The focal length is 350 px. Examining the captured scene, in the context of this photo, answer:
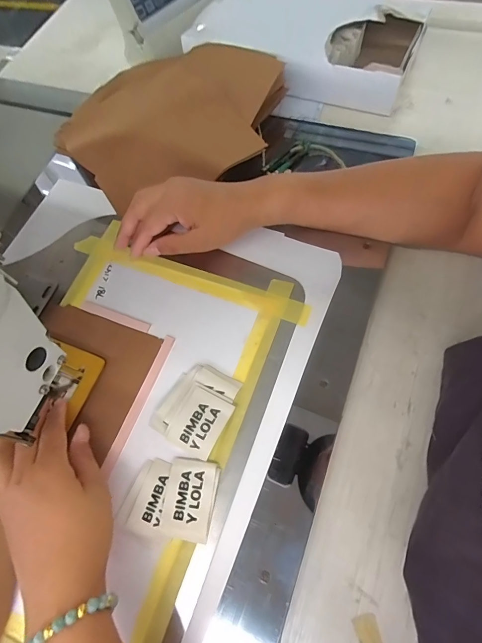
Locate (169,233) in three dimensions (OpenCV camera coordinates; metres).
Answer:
(-0.072, -0.088, 0.351)

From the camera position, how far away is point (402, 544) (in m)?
0.287

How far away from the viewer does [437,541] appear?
206mm

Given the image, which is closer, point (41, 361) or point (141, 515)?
point (41, 361)

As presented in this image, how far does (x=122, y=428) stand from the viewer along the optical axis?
1.079 feet

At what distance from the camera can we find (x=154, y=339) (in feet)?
1.185

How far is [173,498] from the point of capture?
0.971 ft

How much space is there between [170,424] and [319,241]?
244 millimetres

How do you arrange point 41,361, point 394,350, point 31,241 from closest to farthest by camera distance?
point 41,361, point 394,350, point 31,241

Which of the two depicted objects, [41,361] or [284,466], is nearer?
[41,361]

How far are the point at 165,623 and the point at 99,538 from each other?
0.288 ft

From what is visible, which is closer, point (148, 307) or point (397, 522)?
point (397, 522)

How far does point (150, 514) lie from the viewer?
0.966ft

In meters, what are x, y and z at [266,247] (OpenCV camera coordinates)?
(0.028, -0.083, 0.393)

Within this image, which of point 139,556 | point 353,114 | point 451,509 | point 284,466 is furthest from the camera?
point 284,466

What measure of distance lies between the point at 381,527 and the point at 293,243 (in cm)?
28.1

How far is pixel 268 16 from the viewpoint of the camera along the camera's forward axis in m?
0.573

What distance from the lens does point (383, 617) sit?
27.1 cm

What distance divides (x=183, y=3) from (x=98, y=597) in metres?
0.724

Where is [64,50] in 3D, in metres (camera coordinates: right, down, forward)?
(-0.326, -0.501, 0.651)

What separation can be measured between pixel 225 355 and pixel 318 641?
0.780 feet

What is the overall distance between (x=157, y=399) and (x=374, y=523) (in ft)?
0.716

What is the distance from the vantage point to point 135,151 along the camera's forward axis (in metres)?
0.419
